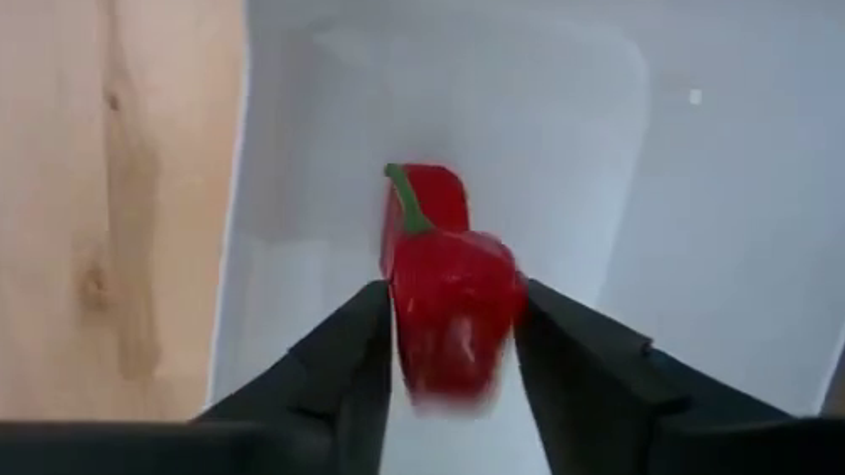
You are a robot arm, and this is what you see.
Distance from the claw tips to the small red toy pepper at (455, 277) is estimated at 23 mm.
